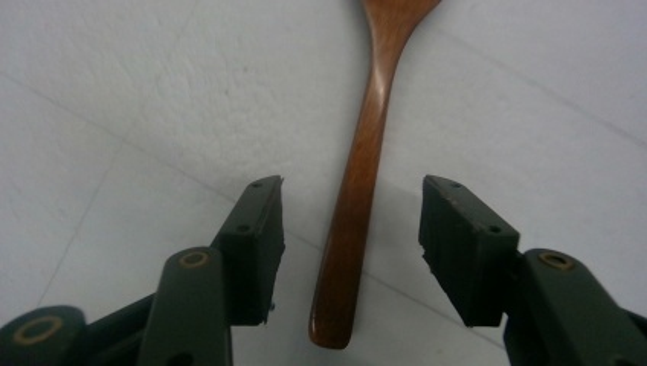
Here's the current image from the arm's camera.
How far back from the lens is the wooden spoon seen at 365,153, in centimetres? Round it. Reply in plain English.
The wooden spoon seen at 365,153 has a depth from the camera of 12cm.
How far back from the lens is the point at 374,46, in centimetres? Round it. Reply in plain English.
The point at 374,46 has a depth from the camera of 12cm.
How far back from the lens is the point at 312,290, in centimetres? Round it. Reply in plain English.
The point at 312,290 has a depth from the camera of 13cm.
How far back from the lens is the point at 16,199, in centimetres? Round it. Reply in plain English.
The point at 16,199 has a depth from the camera of 13cm.
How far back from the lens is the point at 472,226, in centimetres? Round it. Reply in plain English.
The point at 472,226 has a depth from the camera of 7cm.
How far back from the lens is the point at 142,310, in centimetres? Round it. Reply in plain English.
The point at 142,310 has a depth from the camera of 6cm.
